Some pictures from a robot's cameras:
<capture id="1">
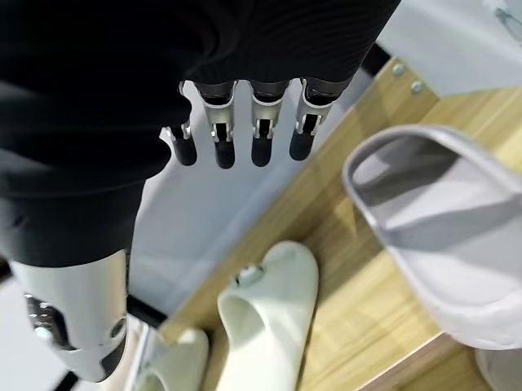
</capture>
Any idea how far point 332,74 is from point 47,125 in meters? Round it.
approximately 0.08 meters
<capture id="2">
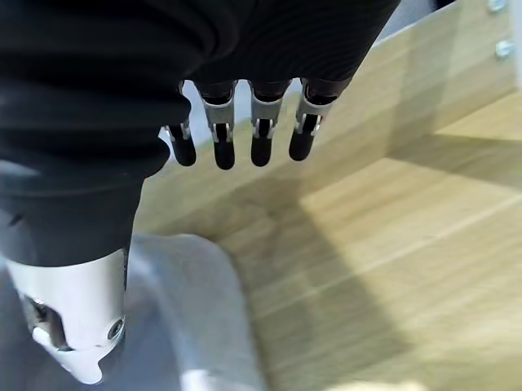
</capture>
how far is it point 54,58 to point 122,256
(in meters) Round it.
approximately 0.05 meters
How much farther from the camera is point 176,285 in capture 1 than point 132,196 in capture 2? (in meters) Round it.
0.57 meters
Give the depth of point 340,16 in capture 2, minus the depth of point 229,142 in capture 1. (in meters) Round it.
-0.11 meters
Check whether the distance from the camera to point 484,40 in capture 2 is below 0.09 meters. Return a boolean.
false
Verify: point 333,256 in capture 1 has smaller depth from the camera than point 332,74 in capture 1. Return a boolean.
false
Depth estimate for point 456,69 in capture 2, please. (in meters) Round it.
approximately 0.17 meters
